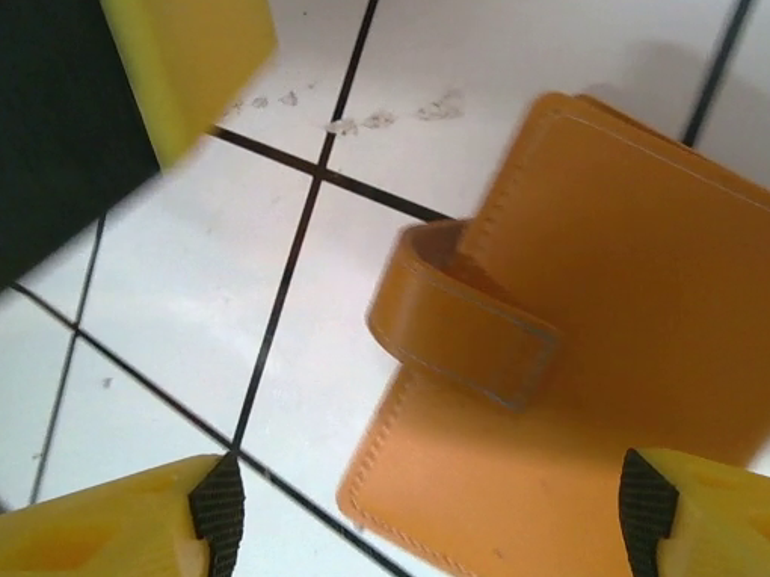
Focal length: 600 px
[INFO] the leather seen at <690, 295> from fingertips, gripper axes: right by 5.1 cm, up by 1.6 cm, forward by 3.2 cm
